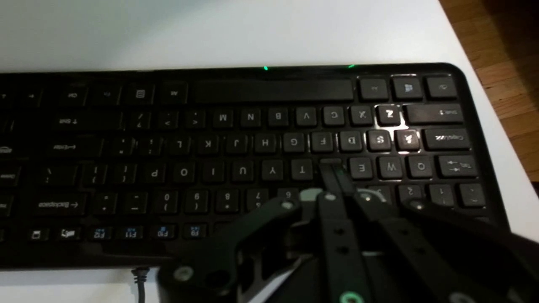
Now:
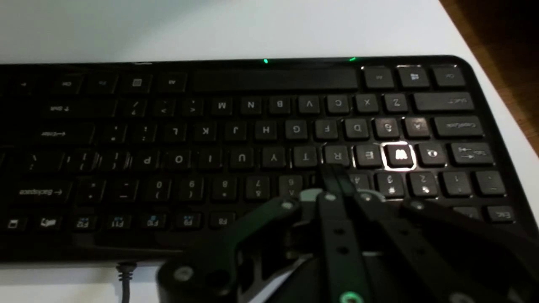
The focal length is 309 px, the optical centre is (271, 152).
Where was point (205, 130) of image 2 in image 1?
[208, 143]
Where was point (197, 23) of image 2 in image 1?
[196, 27]
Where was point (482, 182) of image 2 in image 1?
[465, 194]
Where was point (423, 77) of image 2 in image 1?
[417, 88]
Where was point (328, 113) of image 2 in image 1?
[324, 125]
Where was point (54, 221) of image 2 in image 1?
[73, 232]
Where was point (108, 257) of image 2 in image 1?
[123, 264]
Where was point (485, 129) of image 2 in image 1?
[472, 142]
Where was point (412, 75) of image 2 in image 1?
[407, 86]
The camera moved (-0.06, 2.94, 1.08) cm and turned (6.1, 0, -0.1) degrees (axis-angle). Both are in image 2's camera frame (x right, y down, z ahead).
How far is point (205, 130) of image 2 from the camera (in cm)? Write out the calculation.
Match in image 1: (208, 143)
Lens distortion: small
With the camera's turn undone = (208, 143) rotated by (-6.1, 0, 0.1) degrees = (208, 176)
Shift in y = 176 - 130 = 46 px
Pixels from centre = 176 - 152 = 24 px
Depth = (focal length * move down - pixels from centre * move ahead) / shift = (309 * 2.94 - 24 * 1.08) / 46 = (908.46 - 25.92) / 46 = 882.54 / 46 = 19.2 cm
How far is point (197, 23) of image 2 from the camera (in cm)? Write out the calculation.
Match in image 1: (196, 27)
Lens distortion: small
With the camera's turn undone = (196, 27) rotated by (-6.1, 0, 0.1) degrees = (199, 64)
Shift in y = 64 - 23 = 41 px
Pixels from centre = 64 - 152 = -88 px
Depth = (focal length * move down - pixels from centre * move ahead) / shift = (309 * 2.94 - (-88) * 1.08) / 41 = (908.46 - (-95.04)) / 41 = 1003.5 / 41 = 24.5 cm
